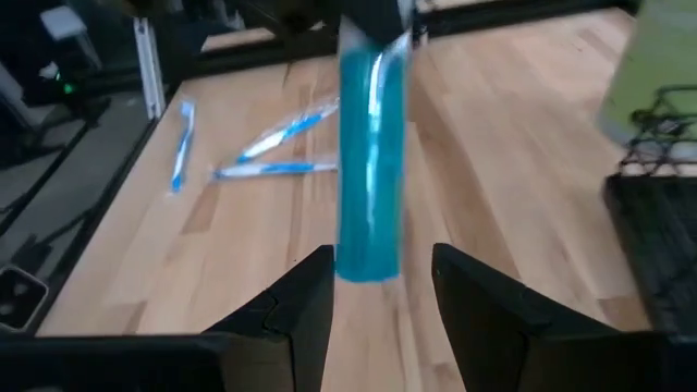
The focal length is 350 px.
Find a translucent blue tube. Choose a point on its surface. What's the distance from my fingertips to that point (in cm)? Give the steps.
Where the fingertips would meet: at (390, 256), depth ~ 10.9 cm
Translucent blue tube: at (374, 66), depth ~ 10.2 cm
Ahead = object depth - fingertip depth = 10.2 - 10.9 = -0.7 cm
Right of the fingertips ~ -0.5 cm
Down from the fingertips ~ -5.6 cm
Straight-line distance = sqrt(ahead**2 + right**2 + down**2) = sqrt((-0.7)**2 + (-0.5)**2 + (-5.6)**2) = 5.7 cm
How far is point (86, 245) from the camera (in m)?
0.359
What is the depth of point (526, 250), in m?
0.283
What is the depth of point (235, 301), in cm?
28.8
